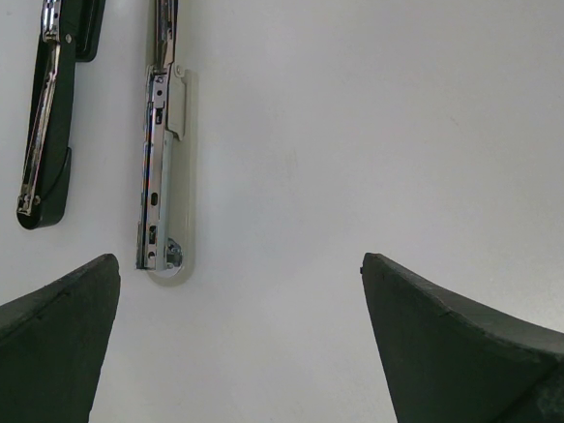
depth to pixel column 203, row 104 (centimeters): 29
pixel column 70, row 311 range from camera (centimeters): 10
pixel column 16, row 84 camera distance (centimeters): 33
